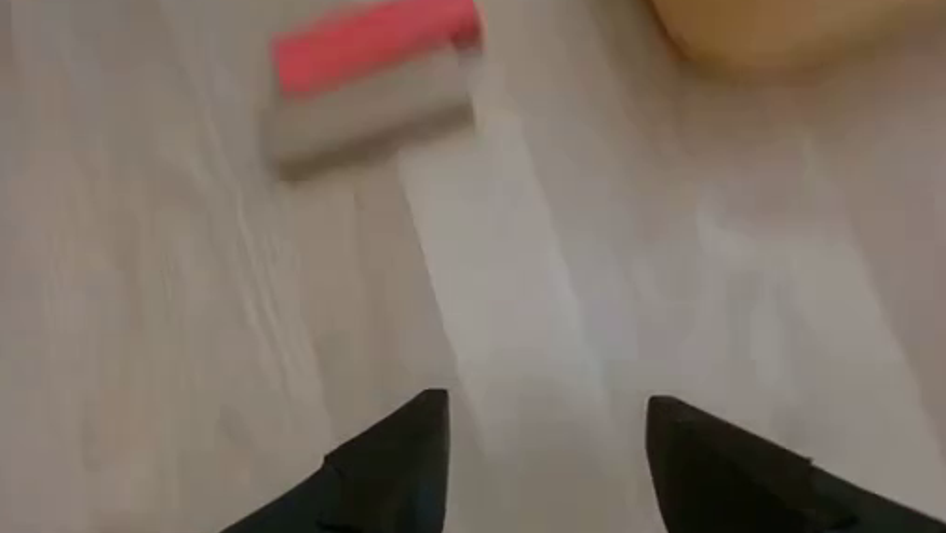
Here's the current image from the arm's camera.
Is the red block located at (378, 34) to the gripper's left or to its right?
left
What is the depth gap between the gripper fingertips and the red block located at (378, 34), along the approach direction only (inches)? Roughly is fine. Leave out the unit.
6
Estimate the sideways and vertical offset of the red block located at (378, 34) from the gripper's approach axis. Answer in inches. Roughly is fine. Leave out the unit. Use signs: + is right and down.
(-2, -3)
